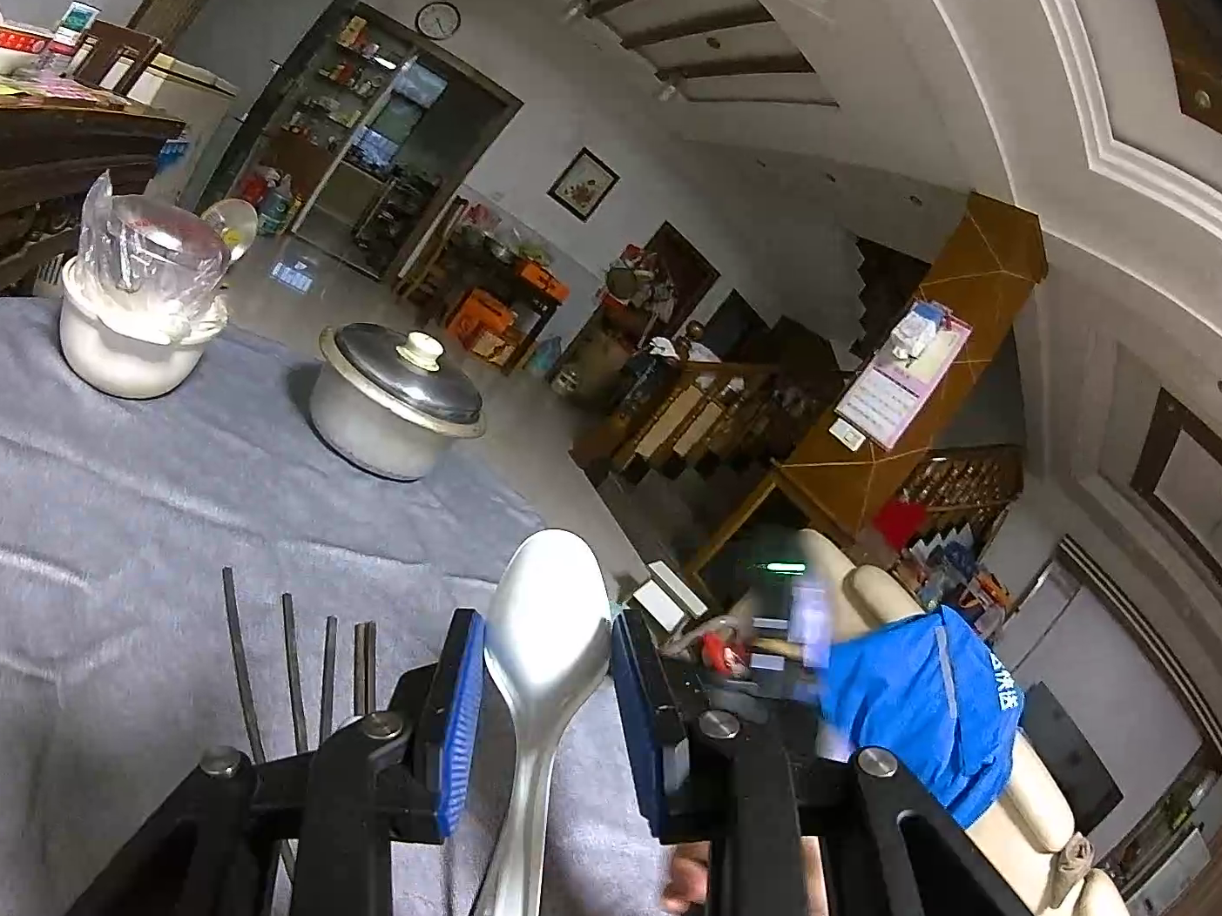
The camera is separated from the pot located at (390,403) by 50 centimeters.
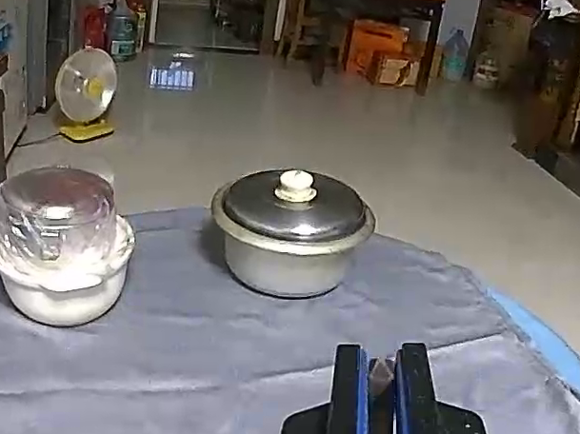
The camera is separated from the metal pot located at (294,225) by 72 centimeters.
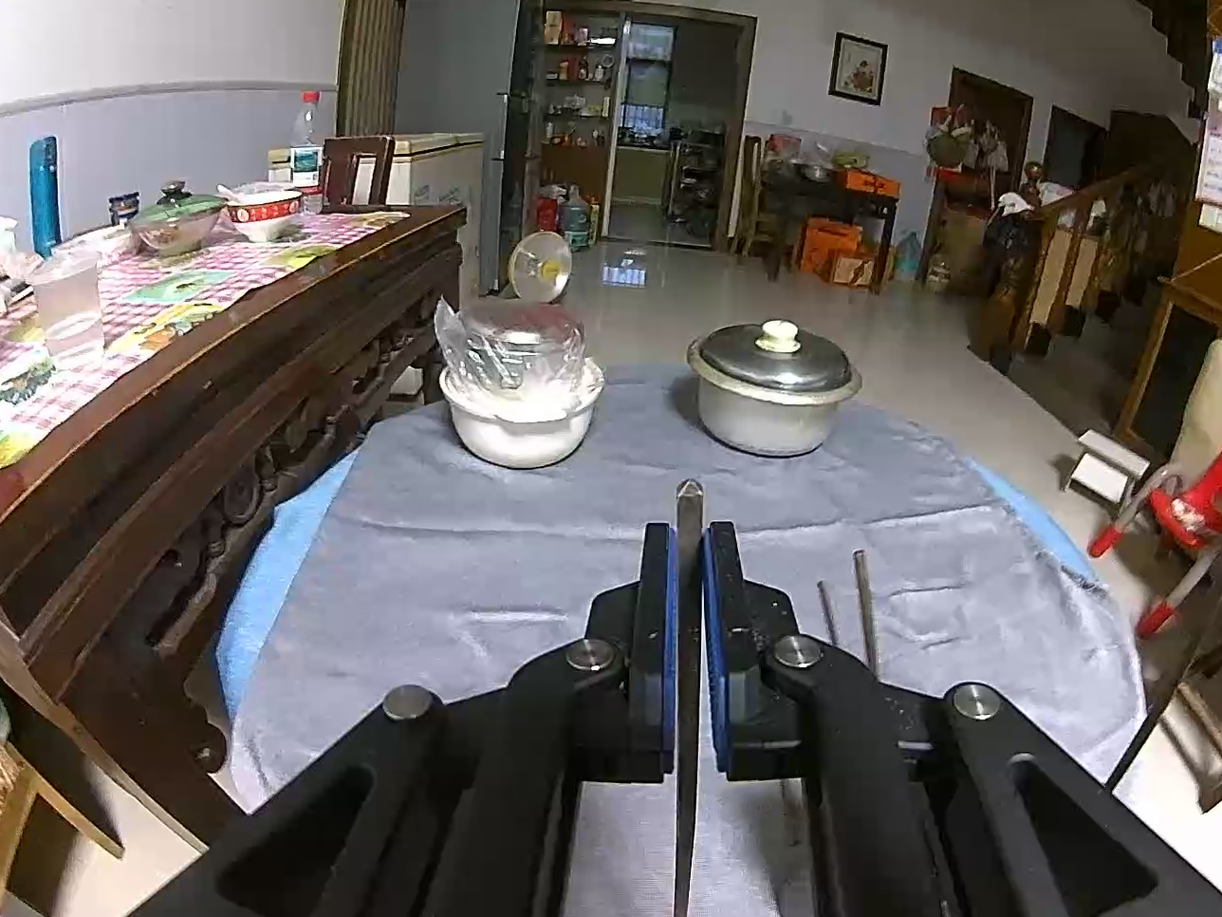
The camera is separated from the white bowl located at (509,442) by 59 centimeters.
